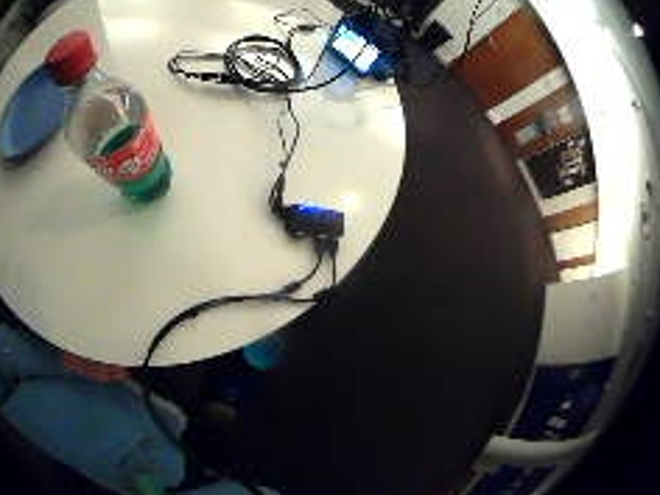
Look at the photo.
Query: What's the range from the camera to the point at <264, 227> in centimeters?
Result: 27.2 cm
Query: So how far is the point at <199, 79> from the point at <191, 43> in centimeters?
Result: 12.8 cm
Query: dist the point at <334, 166> to the point at <239, 269> in centimeters?
Result: 21.7 cm
Query: How far away from the viewer does the point at <191, 43> sit in centimeters?
Result: 21.8 cm
Query: Estimate depth: the point at <255, 317>. Measure in centimeters.
Result: 25.7 cm
Query: For this image, is the camera closer to the point at <334, 166> or not, when compared with the point at <239, 269>?
Result: no
Query: Camera distance of the point at <199, 79> in centimeters?
Result: 22.3 cm
Query: How distant is the point at <225, 275> from the point at <255, 317> in centimeters?
Result: 6.6 cm
